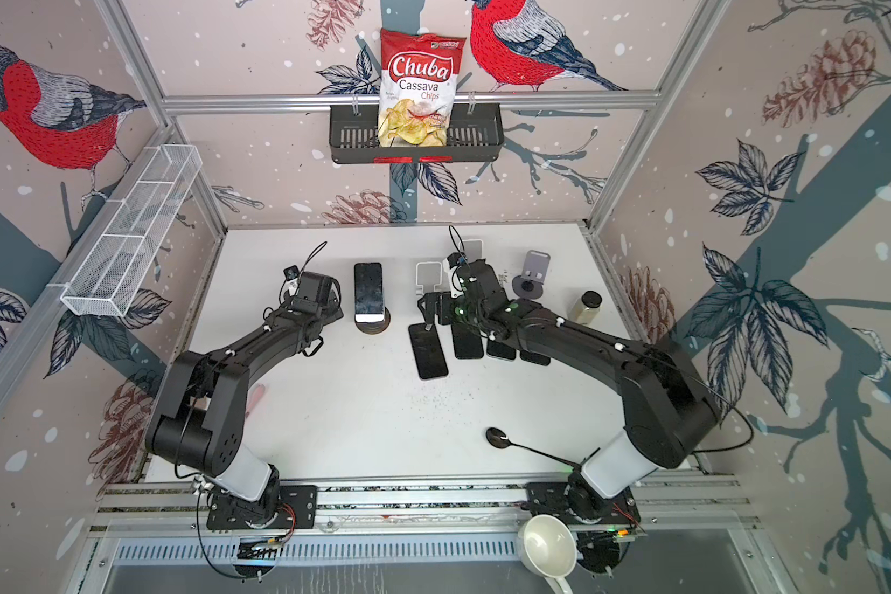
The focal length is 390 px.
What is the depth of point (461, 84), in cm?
95.5
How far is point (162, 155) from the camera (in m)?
0.921
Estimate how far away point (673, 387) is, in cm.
50.2
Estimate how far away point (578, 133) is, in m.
1.045
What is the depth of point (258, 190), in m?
1.180
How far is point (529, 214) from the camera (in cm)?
125.8
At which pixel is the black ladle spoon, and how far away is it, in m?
(496, 437), 0.810 m
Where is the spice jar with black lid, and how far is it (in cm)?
(584, 310), 94.1 cm
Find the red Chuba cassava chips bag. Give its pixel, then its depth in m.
(417, 72), 0.844 m
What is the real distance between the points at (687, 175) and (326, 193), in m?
0.915
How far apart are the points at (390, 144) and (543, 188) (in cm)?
55.0
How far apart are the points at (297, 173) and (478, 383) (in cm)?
74.7
